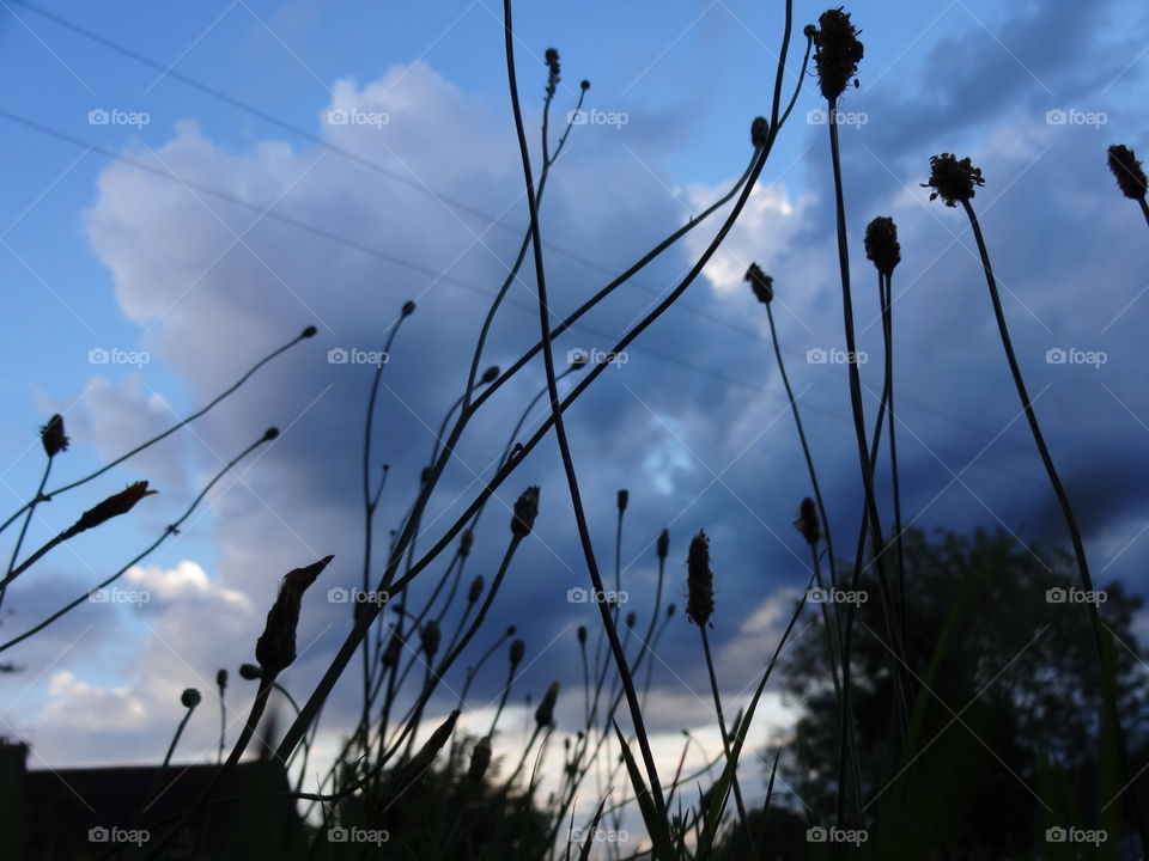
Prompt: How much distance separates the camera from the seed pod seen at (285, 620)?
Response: I'd estimate 214 millimeters.

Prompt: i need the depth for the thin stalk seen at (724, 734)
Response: The depth is 322 millimeters.

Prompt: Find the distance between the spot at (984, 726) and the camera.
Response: 183 millimeters or so.

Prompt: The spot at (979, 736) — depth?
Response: That's 183 millimeters.

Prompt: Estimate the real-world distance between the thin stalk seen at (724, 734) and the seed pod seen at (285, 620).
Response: About 147 millimeters apart.

